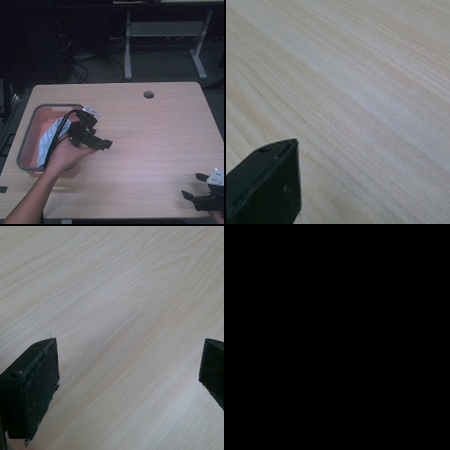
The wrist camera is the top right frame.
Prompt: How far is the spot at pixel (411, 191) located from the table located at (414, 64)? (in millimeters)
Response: About 69 millimeters

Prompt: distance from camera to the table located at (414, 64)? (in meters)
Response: About 0.165 meters

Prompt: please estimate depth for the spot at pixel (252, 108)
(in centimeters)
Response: About 16.5 centimeters

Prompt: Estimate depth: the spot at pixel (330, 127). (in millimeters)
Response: About 150 millimeters

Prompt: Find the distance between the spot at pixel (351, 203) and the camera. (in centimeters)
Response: About 12.6 centimeters

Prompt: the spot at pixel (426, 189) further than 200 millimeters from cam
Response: No

